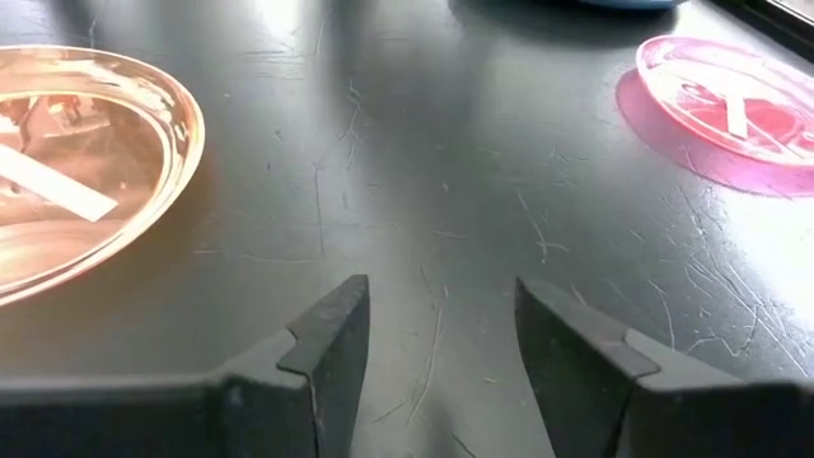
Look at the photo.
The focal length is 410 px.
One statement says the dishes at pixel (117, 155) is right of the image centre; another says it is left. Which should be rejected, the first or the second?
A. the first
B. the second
A.
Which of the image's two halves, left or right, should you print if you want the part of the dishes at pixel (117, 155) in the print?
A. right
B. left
B.
